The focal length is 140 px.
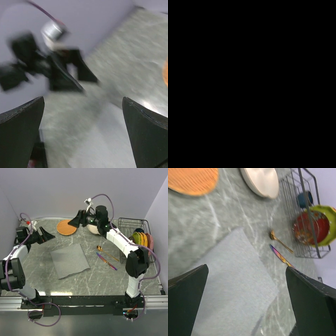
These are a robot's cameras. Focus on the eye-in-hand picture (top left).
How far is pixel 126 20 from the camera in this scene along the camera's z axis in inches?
24.12

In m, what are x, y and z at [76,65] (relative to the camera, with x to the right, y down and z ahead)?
(-0.021, -0.053, 0.393)

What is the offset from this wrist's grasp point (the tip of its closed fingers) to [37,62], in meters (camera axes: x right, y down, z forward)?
(-0.117, -0.073, 0.205)

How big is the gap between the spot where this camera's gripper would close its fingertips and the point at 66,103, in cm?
47.8

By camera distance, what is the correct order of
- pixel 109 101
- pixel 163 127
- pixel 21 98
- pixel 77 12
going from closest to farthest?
pixel 163 127 < pixel 109 101 < pixel 77 12 < pixel 21 98

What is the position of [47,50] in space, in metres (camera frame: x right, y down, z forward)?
(-0.082, -0.075, 0.308)

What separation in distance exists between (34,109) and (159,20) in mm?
562

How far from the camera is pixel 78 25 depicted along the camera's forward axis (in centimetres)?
62.3

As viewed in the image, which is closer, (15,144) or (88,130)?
(15,144)

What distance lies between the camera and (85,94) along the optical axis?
1.874 feet

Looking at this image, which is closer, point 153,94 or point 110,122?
point 153,94

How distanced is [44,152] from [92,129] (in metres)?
0.246

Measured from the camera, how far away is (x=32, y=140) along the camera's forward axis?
0.122 m

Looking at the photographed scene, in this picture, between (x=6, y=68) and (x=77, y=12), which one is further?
(x=77, y=12)

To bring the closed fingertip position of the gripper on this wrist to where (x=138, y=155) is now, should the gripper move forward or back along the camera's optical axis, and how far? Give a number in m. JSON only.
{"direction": "back", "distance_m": 0.048}

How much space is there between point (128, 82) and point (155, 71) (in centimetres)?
9.1

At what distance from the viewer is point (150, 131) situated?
82 millimetres

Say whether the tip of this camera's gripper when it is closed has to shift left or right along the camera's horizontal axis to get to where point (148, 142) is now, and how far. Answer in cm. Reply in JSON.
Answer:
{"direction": "right", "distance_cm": 4.2}

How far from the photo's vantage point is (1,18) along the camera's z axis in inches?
19.79

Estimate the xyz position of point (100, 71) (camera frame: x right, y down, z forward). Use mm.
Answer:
(70, -54, 575)

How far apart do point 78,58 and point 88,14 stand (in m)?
0.330

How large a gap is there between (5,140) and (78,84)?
22.2cm

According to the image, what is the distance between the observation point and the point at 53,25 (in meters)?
0.320

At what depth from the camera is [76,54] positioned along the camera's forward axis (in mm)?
390

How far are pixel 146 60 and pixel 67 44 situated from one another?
373 mm

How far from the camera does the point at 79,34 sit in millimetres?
652

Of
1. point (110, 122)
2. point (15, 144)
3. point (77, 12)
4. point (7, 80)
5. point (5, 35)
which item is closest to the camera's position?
point (15, 144)
